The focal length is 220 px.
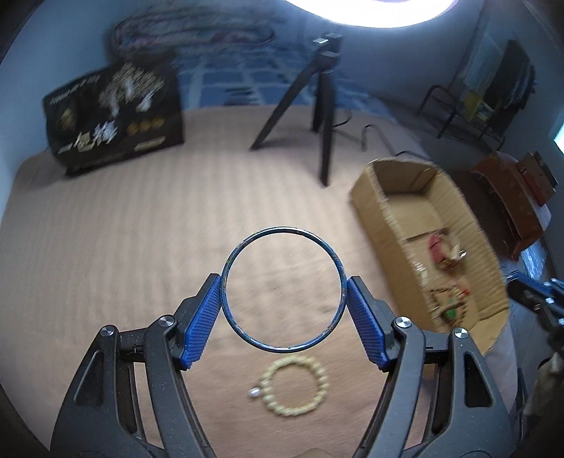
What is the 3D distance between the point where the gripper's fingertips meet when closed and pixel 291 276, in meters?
0.085

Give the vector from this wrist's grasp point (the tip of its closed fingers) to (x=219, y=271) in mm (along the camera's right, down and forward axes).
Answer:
(-62, 13, 73)

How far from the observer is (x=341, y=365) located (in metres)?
0.167

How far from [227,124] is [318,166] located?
173mm

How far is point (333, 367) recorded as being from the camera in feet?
0.542

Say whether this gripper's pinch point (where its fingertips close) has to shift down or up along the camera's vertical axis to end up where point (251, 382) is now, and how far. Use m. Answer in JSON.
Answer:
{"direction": "down", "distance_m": 0.103}

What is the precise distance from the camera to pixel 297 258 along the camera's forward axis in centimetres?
22.5

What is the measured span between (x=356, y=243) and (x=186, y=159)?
0.843 feet

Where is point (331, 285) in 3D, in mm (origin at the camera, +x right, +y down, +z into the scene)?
(50, 65, 213)

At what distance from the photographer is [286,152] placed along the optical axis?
0.322 meters

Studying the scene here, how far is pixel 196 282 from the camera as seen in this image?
0.633ft

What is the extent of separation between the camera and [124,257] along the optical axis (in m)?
0.189

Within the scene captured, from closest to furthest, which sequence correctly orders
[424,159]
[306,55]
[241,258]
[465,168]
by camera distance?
[241,258] → [424,159] → [306,55] → [465,168]

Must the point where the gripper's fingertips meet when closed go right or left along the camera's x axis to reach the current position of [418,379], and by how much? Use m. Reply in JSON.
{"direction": "right", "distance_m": 0.041}

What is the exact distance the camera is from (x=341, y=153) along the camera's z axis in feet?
1.130

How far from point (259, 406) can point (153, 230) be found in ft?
0.688

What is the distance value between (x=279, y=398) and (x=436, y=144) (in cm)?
169.9

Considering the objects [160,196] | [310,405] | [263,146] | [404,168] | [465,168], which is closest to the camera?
[310,405]

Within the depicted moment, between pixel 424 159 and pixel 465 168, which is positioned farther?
pixel 465 168

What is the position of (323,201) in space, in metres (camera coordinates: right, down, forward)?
(0.052, -0.027, 0.277)

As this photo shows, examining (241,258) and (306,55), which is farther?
(306,55)

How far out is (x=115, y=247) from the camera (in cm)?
19.2

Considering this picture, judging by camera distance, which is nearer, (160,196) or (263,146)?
(160,196)

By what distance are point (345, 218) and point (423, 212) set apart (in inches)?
5.63

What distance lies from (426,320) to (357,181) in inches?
6.98

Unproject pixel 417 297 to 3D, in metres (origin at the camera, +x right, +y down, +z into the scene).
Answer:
(0.124, 0.069, 0.163)

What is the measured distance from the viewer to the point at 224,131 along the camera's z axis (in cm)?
33.0
